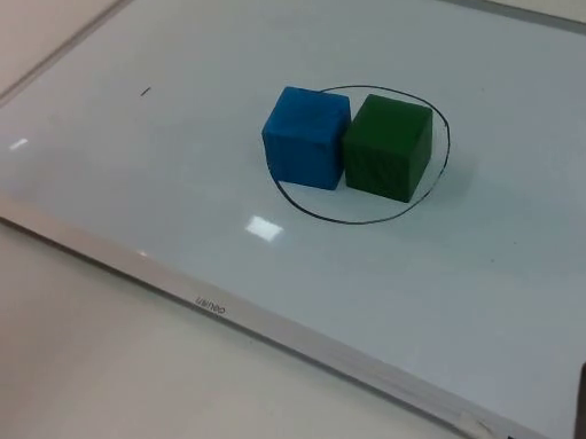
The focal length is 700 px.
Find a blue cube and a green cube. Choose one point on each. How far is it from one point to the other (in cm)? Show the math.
Blue cube: at (306, 124), depth ≈ 48.5 cm
Green cube: at (388, 140), depth ≈ 47.0 cm
Offset across the image ≈ 5.7 cm
Depth offset = 48.5 − 47.0 = 1.5 cm
Straight-line distance = √(offset across the image² + depth offset²) = √(5.7² + 1.5²) = 5.9 cm
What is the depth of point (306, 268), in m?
0.469
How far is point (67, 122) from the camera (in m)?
0.580
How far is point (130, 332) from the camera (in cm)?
44.5
